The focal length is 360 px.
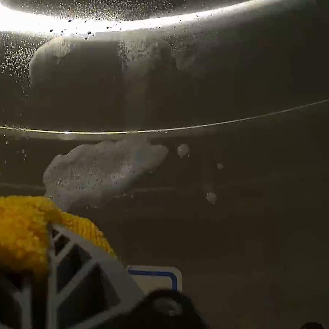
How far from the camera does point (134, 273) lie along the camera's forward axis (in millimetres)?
232

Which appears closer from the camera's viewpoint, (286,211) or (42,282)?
(42,282)

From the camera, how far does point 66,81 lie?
29.8 centimetres

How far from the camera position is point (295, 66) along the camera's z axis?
28.8cm

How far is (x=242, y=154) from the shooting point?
26.1 centimetres

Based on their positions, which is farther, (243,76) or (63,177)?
(243,76)

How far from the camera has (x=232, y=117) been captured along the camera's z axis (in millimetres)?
273

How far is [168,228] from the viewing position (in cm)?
24.3

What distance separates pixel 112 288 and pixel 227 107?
0.691 feet

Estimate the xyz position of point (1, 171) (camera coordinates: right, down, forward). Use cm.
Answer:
(-12.4, 0.8, 26.6)

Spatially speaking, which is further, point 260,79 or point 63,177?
point 260,79

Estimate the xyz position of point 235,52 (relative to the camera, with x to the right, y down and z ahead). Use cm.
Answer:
(5.8, -8.7, 29.8)

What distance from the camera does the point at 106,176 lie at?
26.0cm

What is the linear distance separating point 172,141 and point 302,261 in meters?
0.110

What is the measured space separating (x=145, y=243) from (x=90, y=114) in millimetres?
108

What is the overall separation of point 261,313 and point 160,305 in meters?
0.161

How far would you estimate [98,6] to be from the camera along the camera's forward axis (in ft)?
1.091
